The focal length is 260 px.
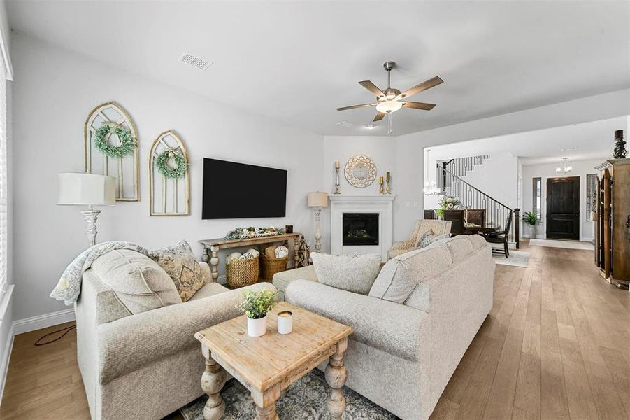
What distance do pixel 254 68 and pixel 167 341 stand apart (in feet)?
9.12

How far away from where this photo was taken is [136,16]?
2154mm

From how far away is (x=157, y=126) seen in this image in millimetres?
3256

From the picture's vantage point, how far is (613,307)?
2.97m

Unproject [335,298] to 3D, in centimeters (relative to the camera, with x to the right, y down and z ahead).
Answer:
(12, 54, 159)

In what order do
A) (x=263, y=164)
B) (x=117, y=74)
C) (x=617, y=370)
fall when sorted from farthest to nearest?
1. (x=263, y=164)
2. (x=117, y=74)
3. (x=617, y=370)

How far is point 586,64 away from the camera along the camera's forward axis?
9.28 feet

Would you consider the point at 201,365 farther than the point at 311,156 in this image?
No

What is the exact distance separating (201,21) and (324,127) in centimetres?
312

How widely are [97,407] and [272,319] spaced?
0.85 metres

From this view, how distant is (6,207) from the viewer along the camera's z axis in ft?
6.72

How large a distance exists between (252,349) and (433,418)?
1.11m

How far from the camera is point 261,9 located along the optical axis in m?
2.06

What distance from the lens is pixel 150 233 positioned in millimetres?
3189

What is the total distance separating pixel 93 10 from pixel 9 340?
2.75 metres

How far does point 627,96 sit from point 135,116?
6230 millimetres

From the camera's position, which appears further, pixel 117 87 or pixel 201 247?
pixel 201 247

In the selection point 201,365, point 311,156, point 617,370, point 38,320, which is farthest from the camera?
point 311,156

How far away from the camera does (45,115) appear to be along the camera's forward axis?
2520 mm

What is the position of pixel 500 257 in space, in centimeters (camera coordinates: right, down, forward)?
(415, 107, 581)

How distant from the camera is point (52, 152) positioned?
2547 mm

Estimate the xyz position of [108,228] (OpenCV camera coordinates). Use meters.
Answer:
(-2.28, 0.20, 2.88)

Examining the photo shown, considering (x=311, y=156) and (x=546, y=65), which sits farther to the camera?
(x=311, y=156)
